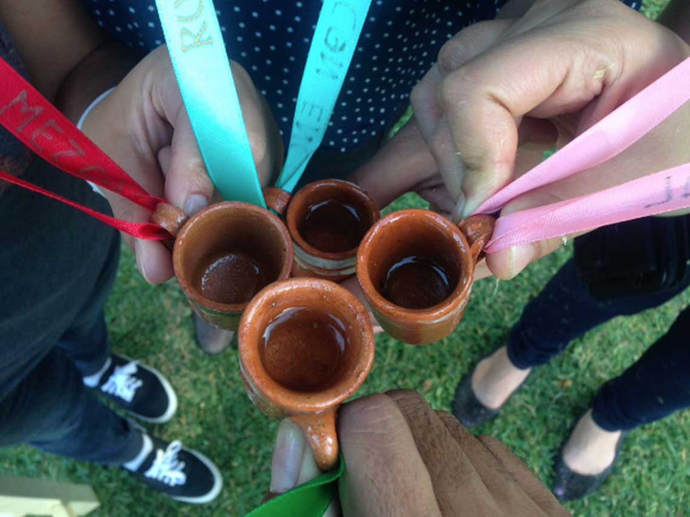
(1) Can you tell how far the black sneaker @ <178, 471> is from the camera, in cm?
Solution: 178 centimeters.
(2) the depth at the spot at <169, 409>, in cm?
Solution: 189 centimeters.
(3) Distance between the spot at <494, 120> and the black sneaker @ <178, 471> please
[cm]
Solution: 107 centimeters.
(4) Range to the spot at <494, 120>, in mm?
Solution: 1083 millimeters.
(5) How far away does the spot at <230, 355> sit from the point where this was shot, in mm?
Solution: 1949 millimeters.
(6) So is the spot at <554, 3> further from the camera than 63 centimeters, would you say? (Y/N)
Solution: Y.
